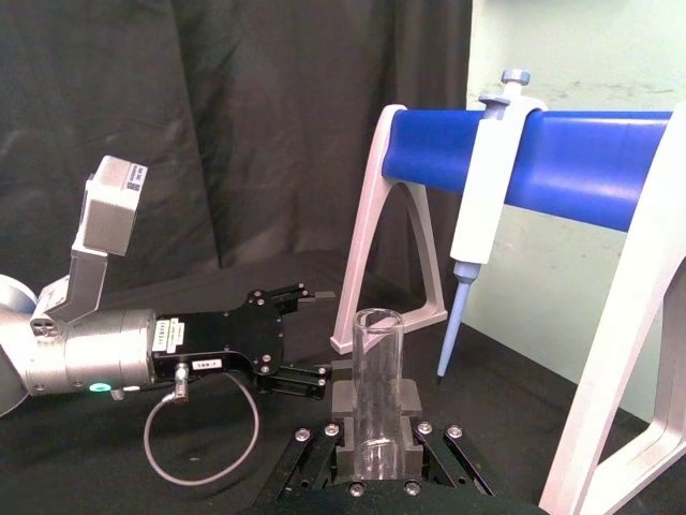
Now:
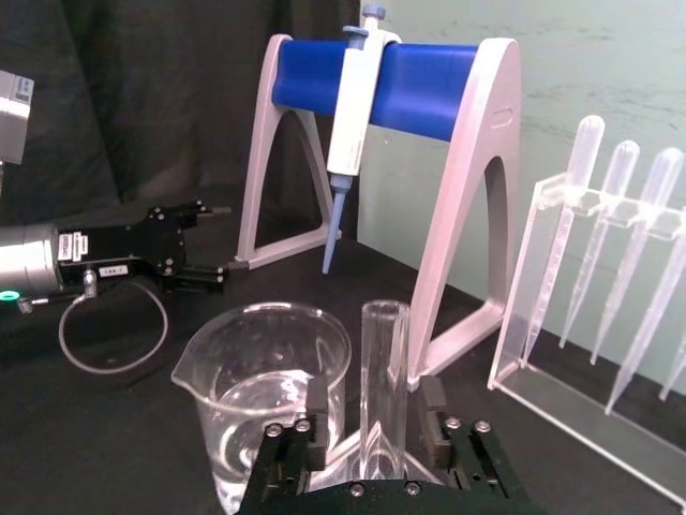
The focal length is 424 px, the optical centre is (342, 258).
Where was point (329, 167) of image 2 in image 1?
[453, 253]
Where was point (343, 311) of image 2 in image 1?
[457, 418]
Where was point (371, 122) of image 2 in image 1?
[506, 202]
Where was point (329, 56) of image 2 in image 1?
[452, 127]
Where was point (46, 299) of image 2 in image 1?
[138, 387]
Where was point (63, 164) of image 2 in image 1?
[171, 231]
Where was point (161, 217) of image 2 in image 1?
[261, 302]
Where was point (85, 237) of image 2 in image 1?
[181, 324]
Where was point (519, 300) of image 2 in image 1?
out of view
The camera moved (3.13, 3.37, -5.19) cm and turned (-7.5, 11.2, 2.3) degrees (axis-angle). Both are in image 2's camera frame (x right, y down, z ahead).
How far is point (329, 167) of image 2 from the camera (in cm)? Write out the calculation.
Match in image 1: (453, 253)
Lens distortion: small
Corrected for the turn = (453, 253) rotated by (7.5, -11.2, -2.3) degrees = (367, 195)
Shift in x = 367 − 329 = 38 px
Pixels from centre = 367 − 342 = 25 px
Depth = (focal length × move right − pixels from centre × move ahead) / shift = (424 × 3.13 − 25 × (-5.19)) / 38 = (1327.12 − (-129.75)) / 38 = 1456.87 / 38 = 38.3 cm
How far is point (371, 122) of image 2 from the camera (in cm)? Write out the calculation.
Match in image 1: (506, 202)
Lens distortion: small
Corrected for the turn = (506, 202) rotated by (7.5, -11.2, -2.3) degrees = (416, 144)
Shift in x = 416 − 371 = 45 px
Pixels from centre = 416 − 342 = 74 px
Depth = (focal length × move right − pixels from centre × move ahead) / shift = (424 × 3.13 − 74 × (-5.19)) / 45 = (1327.12 − (-384.06)) / 45 = 1711.18 / 45 = 38.0 cm
